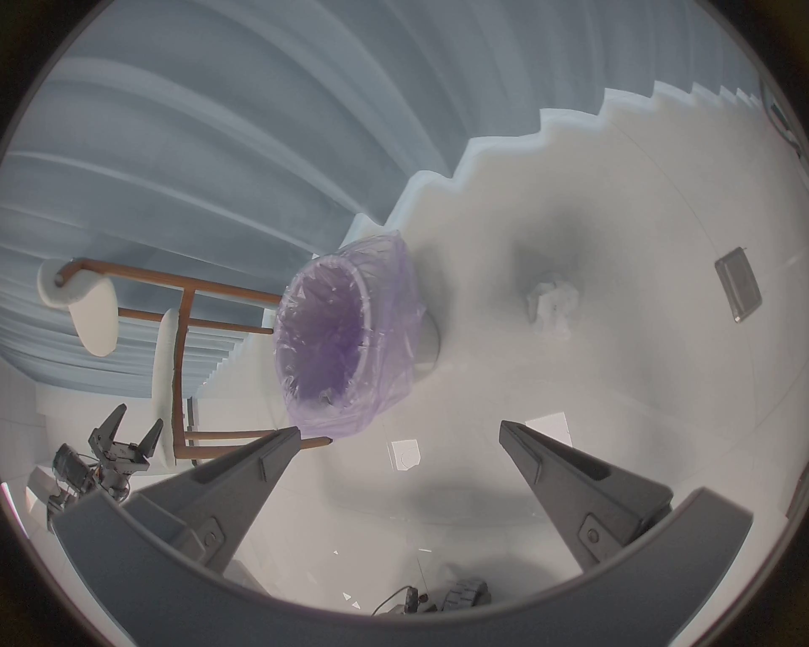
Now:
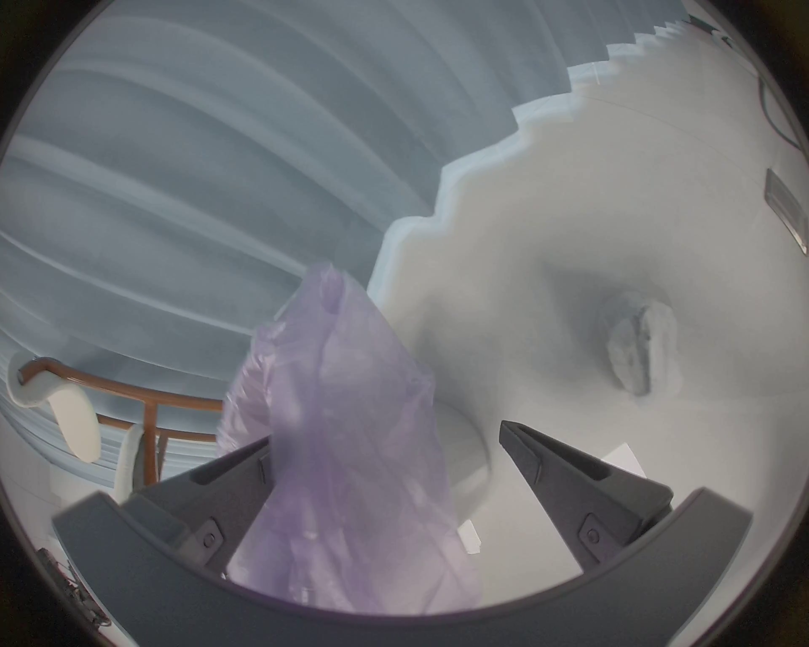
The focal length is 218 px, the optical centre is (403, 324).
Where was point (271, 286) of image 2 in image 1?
[308, 201]
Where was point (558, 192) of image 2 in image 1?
[544, 193]
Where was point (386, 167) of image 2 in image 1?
[427, 137]
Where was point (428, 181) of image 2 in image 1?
[455, 150]
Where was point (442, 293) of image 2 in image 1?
[443, 237]
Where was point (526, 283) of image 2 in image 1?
[498, 247]
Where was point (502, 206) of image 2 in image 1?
[503, 188]
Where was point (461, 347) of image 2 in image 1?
[446, 276]
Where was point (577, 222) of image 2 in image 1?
[546, 219]
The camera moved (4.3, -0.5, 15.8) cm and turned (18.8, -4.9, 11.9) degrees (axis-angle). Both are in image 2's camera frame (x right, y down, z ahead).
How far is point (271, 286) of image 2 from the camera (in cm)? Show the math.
Match in image 1: (308, 201)
Lens distortion: too large to triangulate
Depth: about 42.1 cm
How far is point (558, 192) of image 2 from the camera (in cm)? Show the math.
Match in image 1: (544, 193)
Lens distortion: too large to triangulate
Depth: about 24.7 cm
